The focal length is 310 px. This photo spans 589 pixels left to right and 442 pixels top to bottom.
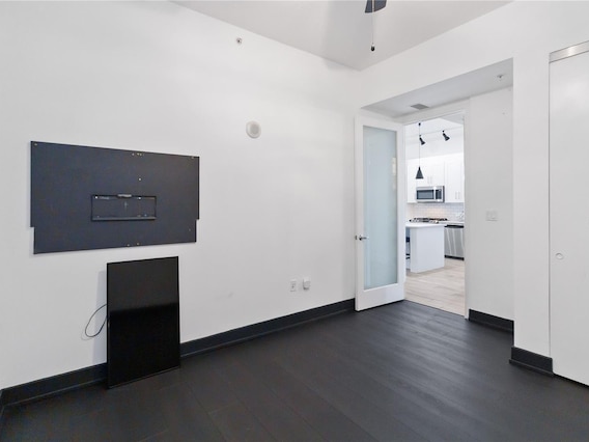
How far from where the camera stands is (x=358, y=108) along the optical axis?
411cm

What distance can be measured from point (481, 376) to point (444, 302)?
1954mm

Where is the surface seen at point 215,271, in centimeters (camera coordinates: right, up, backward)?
(-76, -48, -293)

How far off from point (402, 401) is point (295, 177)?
7.67ft

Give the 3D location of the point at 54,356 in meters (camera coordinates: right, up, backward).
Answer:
(-1.74, -0.98, -2.21)

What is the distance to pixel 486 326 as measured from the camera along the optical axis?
3.48m

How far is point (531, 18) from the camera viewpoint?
8.33ft

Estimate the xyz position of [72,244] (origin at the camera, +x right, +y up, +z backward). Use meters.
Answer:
(-1.65, -0.17, -2.26)

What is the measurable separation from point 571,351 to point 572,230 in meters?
0.92

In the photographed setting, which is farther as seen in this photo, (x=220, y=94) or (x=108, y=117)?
(x=220, y=94)

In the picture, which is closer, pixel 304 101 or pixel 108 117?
pixel 108 117

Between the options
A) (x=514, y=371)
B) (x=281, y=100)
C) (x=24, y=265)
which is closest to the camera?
(x=24, y=265)

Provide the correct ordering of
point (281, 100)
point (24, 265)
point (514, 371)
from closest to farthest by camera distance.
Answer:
point (24, 265)
point (514, 371)
point (281, 100)

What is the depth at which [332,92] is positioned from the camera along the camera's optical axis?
3.82m

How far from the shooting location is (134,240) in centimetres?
252

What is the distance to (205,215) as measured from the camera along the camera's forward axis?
287cm

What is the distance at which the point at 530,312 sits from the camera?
257cm

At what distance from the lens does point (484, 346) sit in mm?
2976

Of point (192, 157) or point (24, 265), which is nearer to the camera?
point (24, 265)

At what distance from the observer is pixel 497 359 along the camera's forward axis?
2.70 metres

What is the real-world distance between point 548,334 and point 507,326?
3.11 ft

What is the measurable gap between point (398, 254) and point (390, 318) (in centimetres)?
104

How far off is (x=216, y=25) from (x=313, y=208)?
2.10m
